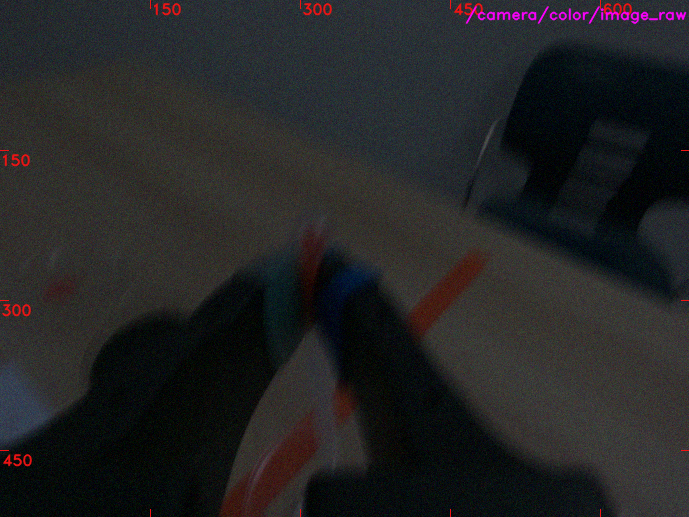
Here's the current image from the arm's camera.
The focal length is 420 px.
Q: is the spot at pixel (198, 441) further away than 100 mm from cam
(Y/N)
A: N.
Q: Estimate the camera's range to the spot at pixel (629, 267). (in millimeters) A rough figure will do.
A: 829 mm.
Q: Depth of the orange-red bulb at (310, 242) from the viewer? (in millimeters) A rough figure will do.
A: 114 mm.
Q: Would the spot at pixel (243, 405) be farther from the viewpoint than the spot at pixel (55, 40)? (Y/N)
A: N.
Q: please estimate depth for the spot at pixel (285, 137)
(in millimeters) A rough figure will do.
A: 564 mm.
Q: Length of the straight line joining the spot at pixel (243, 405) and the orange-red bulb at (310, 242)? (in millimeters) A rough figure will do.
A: 44 mm.
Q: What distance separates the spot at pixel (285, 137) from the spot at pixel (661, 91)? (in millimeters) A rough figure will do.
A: 667 mm.
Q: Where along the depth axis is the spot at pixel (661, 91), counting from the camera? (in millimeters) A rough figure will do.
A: 730 mm.
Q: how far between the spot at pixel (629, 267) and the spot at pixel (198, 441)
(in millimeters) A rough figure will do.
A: 951 mm.
